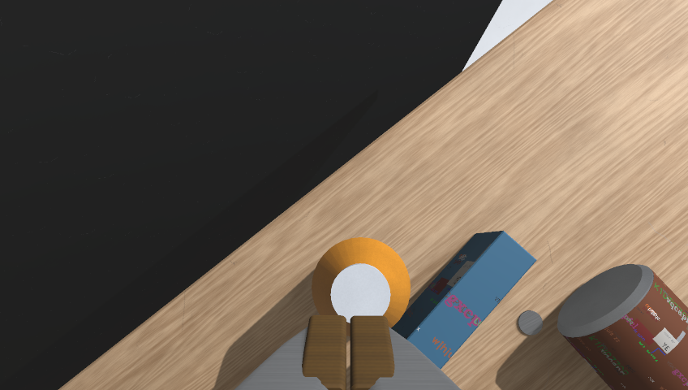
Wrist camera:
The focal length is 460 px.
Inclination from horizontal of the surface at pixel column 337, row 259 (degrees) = 59
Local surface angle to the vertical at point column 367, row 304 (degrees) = 90
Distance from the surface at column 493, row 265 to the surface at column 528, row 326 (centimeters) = 9.9
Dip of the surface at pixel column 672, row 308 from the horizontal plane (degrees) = 33
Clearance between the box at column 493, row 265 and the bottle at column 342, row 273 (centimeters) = 1.5
